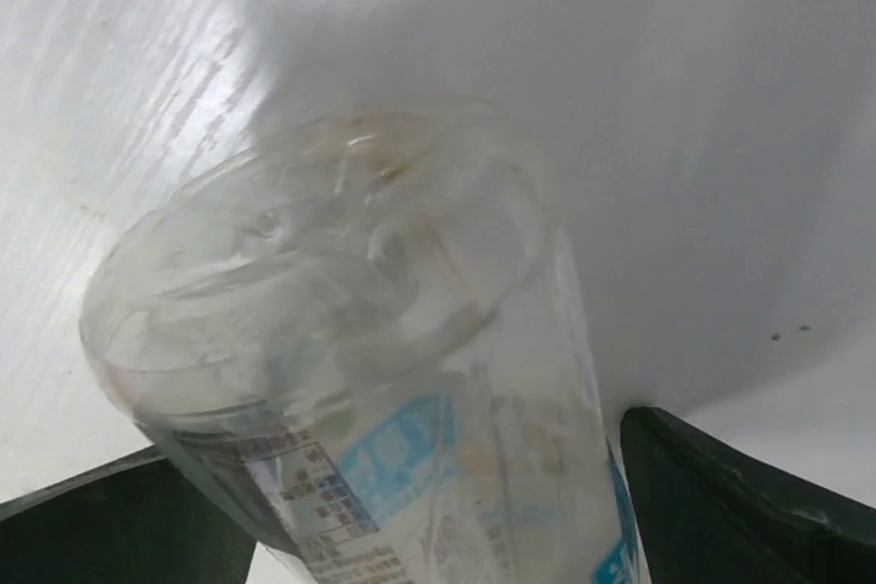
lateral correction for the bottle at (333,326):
2 centimeters to the left.
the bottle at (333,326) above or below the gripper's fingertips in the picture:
Above.
